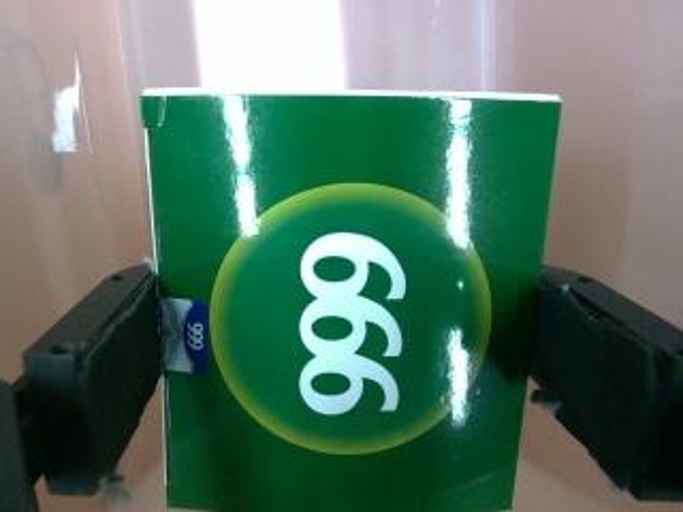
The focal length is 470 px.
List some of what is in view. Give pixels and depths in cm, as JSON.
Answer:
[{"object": "glossy green box", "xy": [351, 297], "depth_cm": 8.4}]

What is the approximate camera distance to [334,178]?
80 millimetres

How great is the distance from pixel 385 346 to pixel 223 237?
0.036 m

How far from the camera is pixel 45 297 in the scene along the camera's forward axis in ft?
0.628

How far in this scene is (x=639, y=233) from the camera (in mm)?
204

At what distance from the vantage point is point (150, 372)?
82mm

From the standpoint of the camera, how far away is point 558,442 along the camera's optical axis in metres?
0.221

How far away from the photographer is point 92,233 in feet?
0.615

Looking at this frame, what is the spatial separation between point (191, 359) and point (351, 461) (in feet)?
0.120

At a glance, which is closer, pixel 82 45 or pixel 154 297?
pixel 154 297

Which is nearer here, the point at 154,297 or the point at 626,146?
the point at 154,297

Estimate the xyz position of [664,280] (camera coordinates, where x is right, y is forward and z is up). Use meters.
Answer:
(0.136, 0.209, -0.010)

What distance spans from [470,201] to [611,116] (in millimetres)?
147

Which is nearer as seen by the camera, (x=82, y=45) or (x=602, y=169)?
(x=82, y=45)

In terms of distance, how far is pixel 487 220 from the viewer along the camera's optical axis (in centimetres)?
8.3

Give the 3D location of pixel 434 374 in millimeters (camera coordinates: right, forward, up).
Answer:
(17, 88, -22)

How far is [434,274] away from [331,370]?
2.6 centimetres

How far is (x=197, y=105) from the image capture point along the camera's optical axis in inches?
3.02
